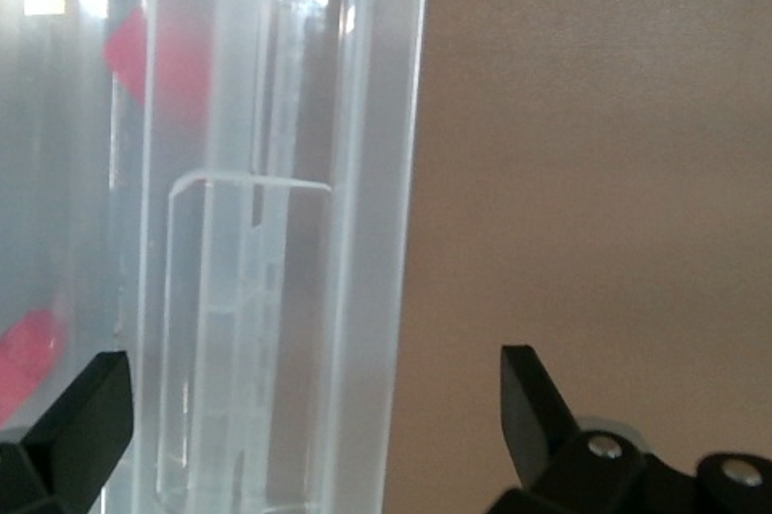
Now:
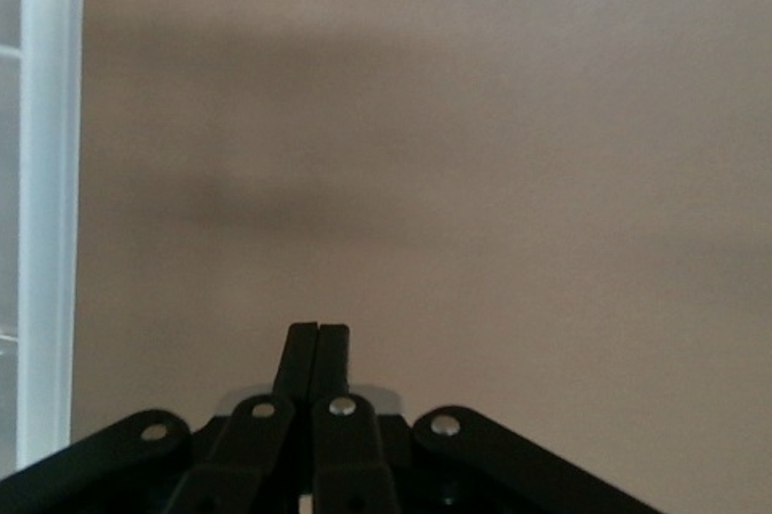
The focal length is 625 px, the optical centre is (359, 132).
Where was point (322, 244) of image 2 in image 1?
[754, 360]
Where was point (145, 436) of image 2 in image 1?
on the gripper
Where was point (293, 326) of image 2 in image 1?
on the gripper
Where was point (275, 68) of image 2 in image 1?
[714, 186]
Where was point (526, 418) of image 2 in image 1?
out of view
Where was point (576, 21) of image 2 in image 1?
out of view
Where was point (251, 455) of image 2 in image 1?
on the gripper
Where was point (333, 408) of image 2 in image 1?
on the gripper
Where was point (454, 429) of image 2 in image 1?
on the gripper
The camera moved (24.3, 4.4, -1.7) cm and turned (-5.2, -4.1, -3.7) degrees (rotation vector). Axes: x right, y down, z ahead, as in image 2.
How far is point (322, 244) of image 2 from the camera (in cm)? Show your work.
Same point in image 1: (754, 360)
Lens distortion: small
Corrected for the turn = (754, 360) rotated by (5.2, 4.1, 3.7) degrees = (792, 333)
Parallax in x = 792 - 322 = 470 px
Pixels from centre = 792 - 359 = 433 px
Depth = (focal length * move right - pixels from centre * move ahead) / parallax = (625 * 24.3 - 433 * (-1.7)) / 470 = (15187.5 - (-736.1)) / 470 = 15923.6 / 470 = 33.9 cm
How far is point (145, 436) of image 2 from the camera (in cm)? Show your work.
Same point in image 1: it moves with the camera, so can't triangulate
Depth by eye ≈ 10.7 cm
